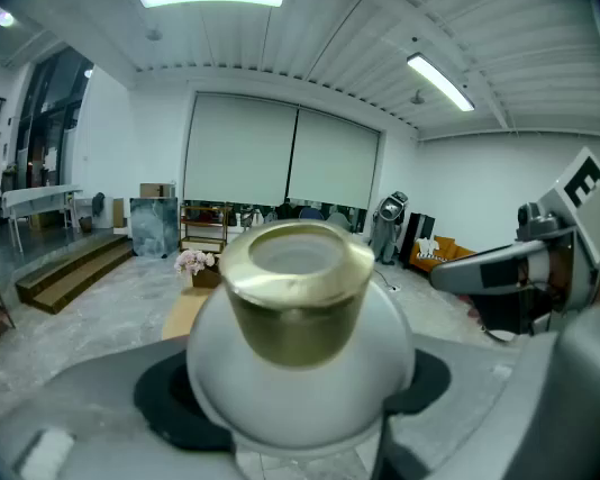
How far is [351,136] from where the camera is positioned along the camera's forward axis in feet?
9.029

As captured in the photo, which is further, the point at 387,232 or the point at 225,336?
the point at 387,232

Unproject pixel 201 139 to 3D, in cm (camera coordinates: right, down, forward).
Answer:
(-150.0, -155.3, 216.6)

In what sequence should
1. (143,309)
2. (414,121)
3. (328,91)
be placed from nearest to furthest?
(143,309)
(328,91)
(414,121)

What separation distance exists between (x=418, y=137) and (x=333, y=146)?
77.41 inches

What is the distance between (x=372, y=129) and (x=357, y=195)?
1334mm

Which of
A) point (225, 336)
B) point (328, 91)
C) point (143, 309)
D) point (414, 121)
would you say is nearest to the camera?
point (225, 336)

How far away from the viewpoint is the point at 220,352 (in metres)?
0.063

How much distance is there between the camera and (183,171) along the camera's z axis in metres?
2.178

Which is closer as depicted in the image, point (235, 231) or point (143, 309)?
point (143, 309)

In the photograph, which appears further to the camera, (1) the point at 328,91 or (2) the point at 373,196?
(2) the point at 373,196

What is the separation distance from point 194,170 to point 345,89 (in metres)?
2.682

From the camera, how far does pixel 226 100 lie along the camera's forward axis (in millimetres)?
2092

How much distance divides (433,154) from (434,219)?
50.77 inches

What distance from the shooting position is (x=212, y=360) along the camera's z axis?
61mm

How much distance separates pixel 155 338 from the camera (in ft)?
2.564

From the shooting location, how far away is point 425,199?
295.7 cm

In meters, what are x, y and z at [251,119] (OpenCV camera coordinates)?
(-0.749, -1.891, 2.276)

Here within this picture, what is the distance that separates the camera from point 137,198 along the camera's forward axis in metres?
1.576

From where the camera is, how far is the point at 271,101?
2.253 metres

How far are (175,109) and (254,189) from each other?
1.761 metres

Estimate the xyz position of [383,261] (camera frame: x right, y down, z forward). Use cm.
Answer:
(148.3, 37.6, 284.1)

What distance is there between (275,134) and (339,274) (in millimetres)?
2944
